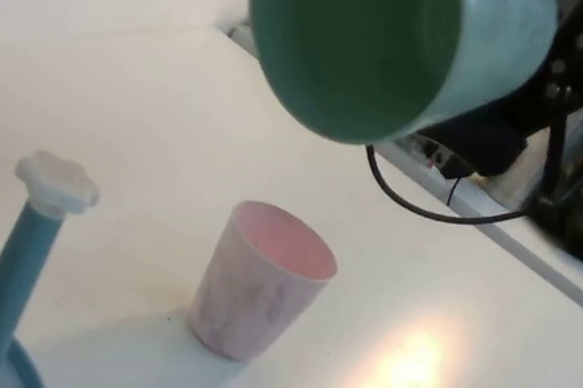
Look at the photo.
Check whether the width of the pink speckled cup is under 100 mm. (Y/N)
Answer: Y.
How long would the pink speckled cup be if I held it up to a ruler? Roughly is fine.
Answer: Approx. 110 mm.
